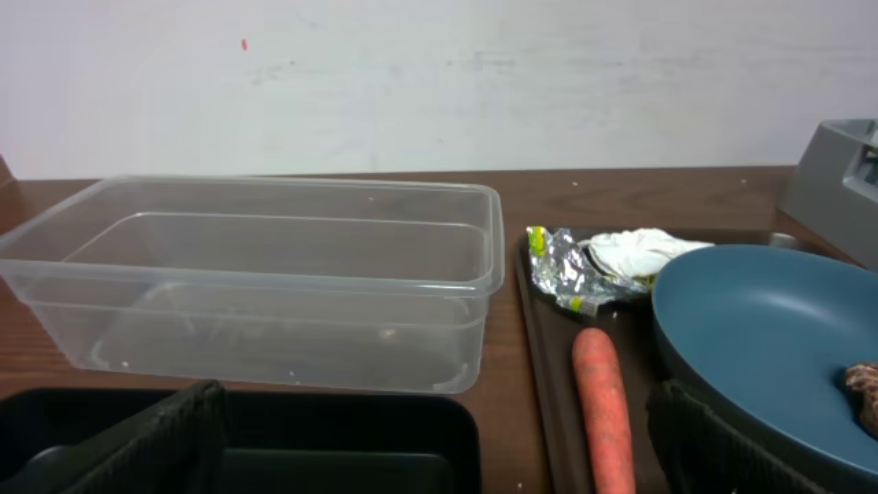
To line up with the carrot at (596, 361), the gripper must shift right.
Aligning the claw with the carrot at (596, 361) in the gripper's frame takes 9.9cm right and 11.9cm down.
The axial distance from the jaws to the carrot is 15.3cm.
